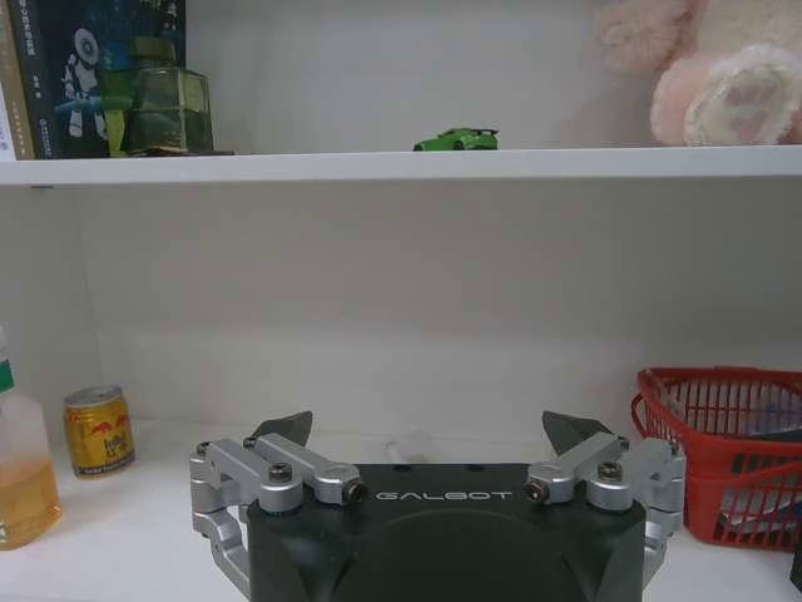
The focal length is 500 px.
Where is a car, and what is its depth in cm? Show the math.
Pixel: (455, 139)
Endpoints: (424, 139), (498, 139)
Span in pixels = 498 - 424 = 74 px
Real span ≈ 6.6 cm
Distance from the camera = focal length * real span / span in pixels = 500 * 6.6 / 74 = 44.6 cm
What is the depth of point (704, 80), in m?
0.327
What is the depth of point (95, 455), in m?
0.558
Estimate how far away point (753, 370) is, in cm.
56.3
